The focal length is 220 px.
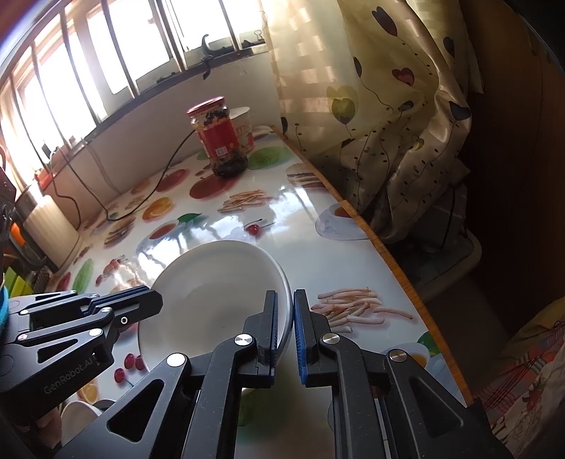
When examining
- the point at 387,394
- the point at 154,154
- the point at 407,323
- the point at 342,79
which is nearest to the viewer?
the point at 387,394

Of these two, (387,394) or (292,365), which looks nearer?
(387,394)

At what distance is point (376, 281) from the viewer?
0.165 meters

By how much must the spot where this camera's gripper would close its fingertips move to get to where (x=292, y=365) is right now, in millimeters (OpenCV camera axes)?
(7, 55, 9)

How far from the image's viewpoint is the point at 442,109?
255 millimetres

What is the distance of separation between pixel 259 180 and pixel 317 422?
305 mm

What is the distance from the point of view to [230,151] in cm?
32.3

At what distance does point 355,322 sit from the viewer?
148mm

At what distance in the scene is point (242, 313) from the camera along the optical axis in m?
0.154

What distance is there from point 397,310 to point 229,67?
568 mm

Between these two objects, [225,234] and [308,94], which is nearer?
[225,234]

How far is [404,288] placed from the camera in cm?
15.3

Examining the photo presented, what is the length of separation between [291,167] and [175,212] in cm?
20.0

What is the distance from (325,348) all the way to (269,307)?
37 mm

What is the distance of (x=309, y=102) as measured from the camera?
0.361 m

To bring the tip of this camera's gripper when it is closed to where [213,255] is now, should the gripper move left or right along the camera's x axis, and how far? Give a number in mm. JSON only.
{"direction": "left", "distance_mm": 51}

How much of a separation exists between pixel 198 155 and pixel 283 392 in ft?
1.755

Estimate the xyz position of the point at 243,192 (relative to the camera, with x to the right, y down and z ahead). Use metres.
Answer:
(-0.056, -0.069, 0.306)

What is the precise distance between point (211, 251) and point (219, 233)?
0.353 ft

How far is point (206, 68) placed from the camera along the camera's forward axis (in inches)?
14.72

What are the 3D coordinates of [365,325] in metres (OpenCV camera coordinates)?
(0.062, 0.063, 0.144)

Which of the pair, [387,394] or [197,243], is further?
[197,243]

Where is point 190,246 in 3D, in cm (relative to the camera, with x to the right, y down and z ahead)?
(-11.5, 0.8, 25.6)

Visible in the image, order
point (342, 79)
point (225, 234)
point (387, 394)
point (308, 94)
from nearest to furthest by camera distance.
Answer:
point (387, 394)
point (225, 234)
point (342, 79)
point (308, 94)

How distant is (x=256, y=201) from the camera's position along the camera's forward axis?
0.282 m

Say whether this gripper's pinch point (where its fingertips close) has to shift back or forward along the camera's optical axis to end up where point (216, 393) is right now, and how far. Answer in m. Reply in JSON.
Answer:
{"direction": "back", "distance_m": 0.080}

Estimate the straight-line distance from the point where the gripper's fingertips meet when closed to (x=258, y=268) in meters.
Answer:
0.026
